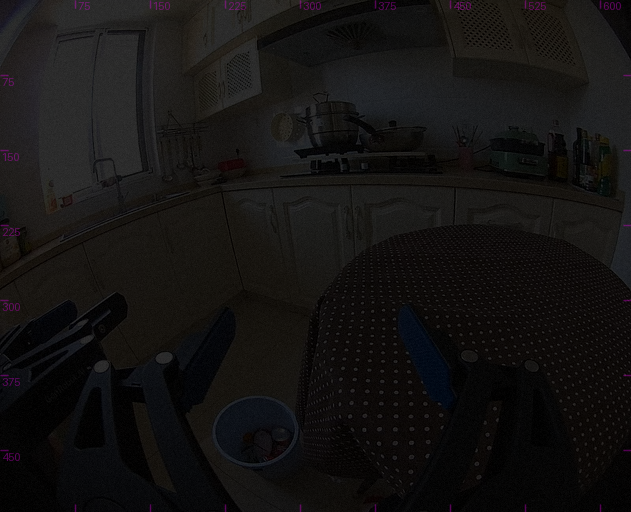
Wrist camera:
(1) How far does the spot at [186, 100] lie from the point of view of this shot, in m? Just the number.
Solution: 1.46
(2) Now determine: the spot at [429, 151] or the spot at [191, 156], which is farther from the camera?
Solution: spot at [191, 156]
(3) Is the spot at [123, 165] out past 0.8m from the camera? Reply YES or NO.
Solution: YES
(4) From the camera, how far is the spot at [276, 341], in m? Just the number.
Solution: 1.17
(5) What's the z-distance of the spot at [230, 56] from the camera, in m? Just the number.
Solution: 1.21
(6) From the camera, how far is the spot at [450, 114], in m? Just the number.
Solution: 1.02
